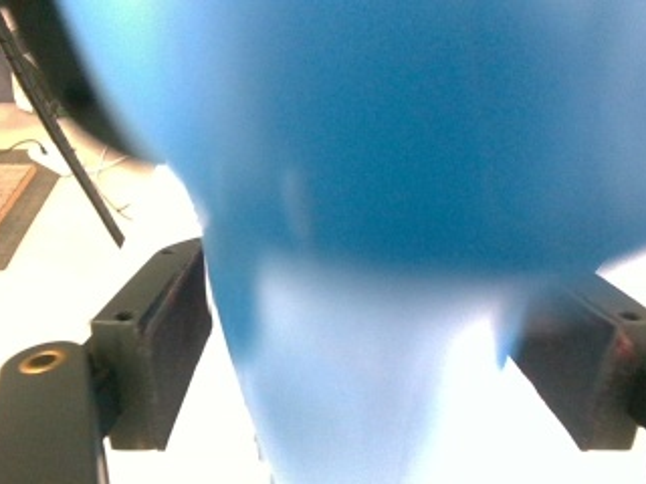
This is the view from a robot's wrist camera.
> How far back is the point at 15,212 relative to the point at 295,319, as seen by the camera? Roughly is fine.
About 1331 millimeters.
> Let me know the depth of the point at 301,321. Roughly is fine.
About 73 millimeters.
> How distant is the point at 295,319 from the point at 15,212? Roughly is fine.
About 1673 millimeters.
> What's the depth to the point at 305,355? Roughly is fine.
About 78 millimeters.
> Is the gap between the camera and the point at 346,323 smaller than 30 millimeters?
No.
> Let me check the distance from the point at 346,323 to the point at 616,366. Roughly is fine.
About 41 millimeters.
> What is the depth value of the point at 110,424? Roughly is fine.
About 66 millimeters.
